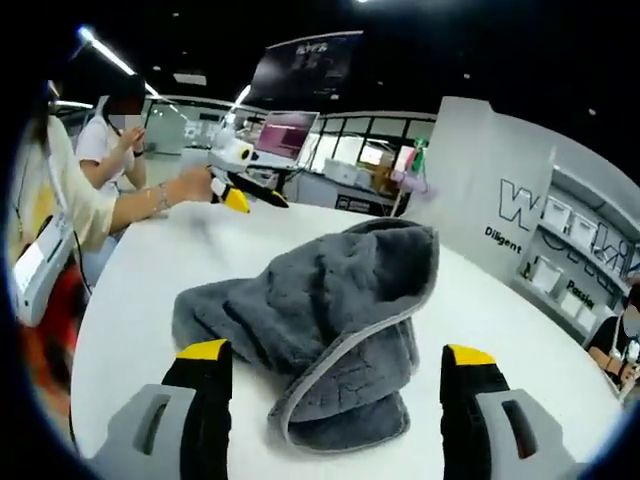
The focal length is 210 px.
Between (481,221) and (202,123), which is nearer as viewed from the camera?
(481,221)

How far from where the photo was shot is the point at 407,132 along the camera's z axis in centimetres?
351.4

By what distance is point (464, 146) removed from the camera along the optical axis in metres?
2.092

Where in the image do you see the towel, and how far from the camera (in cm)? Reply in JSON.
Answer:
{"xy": [330, 310], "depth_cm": 16.4}

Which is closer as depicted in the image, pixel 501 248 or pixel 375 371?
pixel 375 371

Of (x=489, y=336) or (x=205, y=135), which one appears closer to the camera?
(x=489, y=336)

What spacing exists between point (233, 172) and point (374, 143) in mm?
4589

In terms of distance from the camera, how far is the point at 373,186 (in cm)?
283.8

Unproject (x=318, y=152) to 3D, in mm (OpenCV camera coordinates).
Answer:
(-390, -2871, 5780)

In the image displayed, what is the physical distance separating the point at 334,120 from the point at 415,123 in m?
2.813

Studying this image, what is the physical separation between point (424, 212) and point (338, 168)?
1244mm

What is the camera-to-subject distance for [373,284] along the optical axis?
20.0cm

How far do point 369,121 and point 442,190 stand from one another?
3077 mm

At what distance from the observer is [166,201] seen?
329 mm

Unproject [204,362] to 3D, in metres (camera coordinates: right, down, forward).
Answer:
(-0.057, 0.051, 0.073)

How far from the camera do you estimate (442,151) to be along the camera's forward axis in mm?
2307

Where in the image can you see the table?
[141, 280]

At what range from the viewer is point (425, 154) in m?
2.473

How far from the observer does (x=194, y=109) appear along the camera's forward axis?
3955 mm
